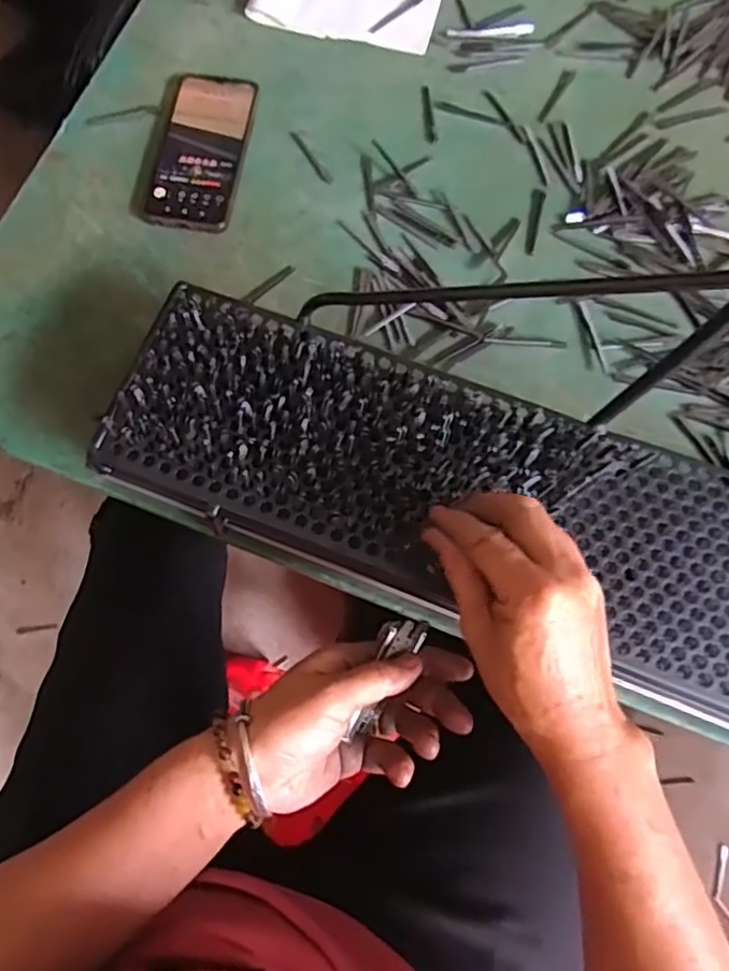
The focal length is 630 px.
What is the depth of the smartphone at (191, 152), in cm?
55.7
